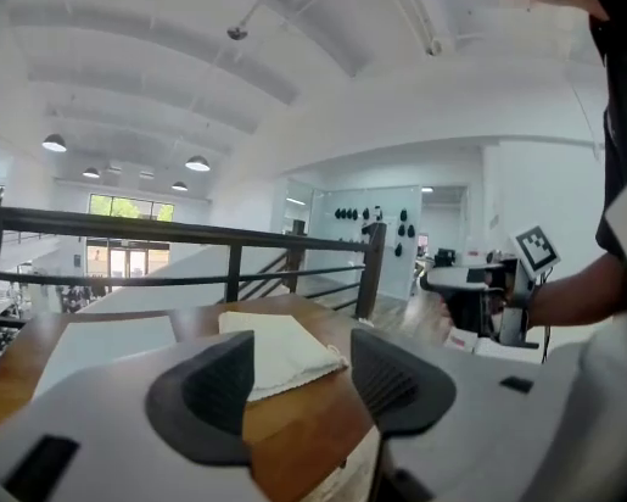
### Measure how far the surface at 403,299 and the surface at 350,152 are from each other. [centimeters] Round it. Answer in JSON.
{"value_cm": 305}

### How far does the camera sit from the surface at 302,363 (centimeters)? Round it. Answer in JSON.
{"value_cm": 35}

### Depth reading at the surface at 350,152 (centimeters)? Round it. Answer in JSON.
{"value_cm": 224}

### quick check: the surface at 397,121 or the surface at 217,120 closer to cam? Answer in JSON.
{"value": "surface at 397,121"}

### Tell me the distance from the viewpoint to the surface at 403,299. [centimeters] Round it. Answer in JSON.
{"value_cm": 364}

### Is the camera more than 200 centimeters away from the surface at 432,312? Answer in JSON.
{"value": true}

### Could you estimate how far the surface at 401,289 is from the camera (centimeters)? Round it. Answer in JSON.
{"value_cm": 369}

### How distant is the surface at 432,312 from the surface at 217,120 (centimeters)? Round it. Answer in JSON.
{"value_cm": 606}

